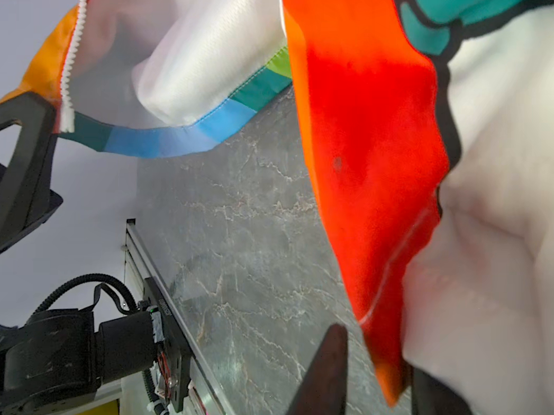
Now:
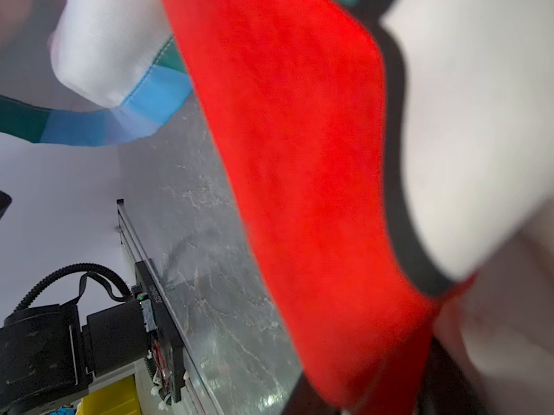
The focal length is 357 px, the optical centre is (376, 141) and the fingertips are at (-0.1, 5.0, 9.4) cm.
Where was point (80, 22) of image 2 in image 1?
[185, 62]
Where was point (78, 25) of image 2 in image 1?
[182, 64]
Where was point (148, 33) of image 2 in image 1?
[233, 76]
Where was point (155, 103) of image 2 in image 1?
[220, 126]
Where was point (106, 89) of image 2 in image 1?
[185, 112]
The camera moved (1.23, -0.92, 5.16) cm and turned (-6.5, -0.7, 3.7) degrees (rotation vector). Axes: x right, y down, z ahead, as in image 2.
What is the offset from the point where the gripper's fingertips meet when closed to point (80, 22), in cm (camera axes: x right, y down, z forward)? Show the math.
Same point in image 1: (185, 62)
Lens distortion: small
Without the rotation = (185, 62) rotated by (6.5, 0.7, -3.7) degrees = (179, 32)
Disparity in x = 179 - 80 = 99 px
Pixels from centre = 179 - 376 = -197 px
Depth = (focal length · move right - pixels from centre · move ahead) / disparity = (357 · 1.23 - (-197) · 5.16) / 99 = (439.11 - (-1016.52)) / 99 = 1455.63 / 99 = 14.7 cm
Right of the camera ≈ -12.2 cm
Down from the camera ≈ -4.6 cm
Offset = (right, down, depth) - fingertips = (-12.2, -4.6, 14.7) - (-0.1, 5.0, 9.4) = (-12.1, -9.6, 5.3) cm
Would the fingertips close on that exact spot? no
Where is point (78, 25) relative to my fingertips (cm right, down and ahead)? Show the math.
Same point in image 1: (182, 64)
Lens distortion: small
Without the rotation = (182, 64) rotated by (6.5, 0.7, -3.7) degrees = (176, 34)
Disparity in x = 176 - 78 = 98 px
Pixels from centre = 176 - 376 = -200 px
Depth = (focal length · move right - pixels from centre · move ahead) / disparity = (357 · 1.23 - (-200) · 5.16) / 98 = (439.11 - (-1032)) / 98 = 1471.11 / 98 = 15.0 cm
Right of the camera ≈ -12.6 cm
Down from the camera ≈ -4.6 cm
Offset = (right, down, depth) - fingertips = (-12.6, -4.6, 15.0) - (-0.1, 5.0, 9.4) = (-12.5, -9.6, 5.6) cm
Would the fingertips close on that exact spot? no
